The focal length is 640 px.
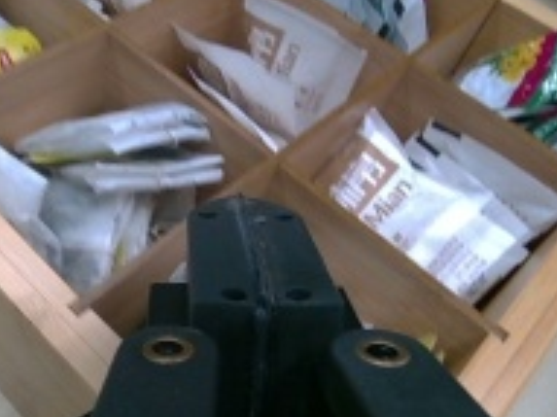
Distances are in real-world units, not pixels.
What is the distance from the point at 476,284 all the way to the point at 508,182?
0.112 feet

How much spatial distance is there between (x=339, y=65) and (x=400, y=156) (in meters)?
0.041

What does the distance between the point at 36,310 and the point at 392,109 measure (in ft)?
0.471

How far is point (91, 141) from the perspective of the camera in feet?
0.520

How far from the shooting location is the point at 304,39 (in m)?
0.226

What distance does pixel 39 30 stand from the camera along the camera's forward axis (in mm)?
216

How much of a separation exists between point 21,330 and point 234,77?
11.6 centimetres

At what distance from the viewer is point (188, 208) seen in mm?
192

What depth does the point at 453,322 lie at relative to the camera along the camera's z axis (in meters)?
0.164

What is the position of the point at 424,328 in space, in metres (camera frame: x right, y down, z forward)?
(0.037, 0.031, 0.170)

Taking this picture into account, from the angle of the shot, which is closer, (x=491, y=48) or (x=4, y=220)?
(x=4, y=220)

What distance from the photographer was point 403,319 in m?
0.174

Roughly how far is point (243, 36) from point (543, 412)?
174 mm

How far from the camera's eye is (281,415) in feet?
0.281

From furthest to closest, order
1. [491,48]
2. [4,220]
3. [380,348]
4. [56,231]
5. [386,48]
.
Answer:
[491,48] → [386,48] → [56,231] → [4,220] → [380,348]

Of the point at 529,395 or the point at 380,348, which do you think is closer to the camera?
the point at 380,348

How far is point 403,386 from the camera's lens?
70 mm

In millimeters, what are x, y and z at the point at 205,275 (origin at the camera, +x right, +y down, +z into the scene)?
(-11, 10, 90)

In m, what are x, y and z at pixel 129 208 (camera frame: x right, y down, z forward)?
(-0.041, 0.000, 0.171)

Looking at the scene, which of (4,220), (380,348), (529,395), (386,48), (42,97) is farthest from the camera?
(529,395)

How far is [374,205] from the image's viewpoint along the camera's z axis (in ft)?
0.674

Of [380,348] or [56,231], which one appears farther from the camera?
[56,231]

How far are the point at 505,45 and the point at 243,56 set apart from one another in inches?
4.61
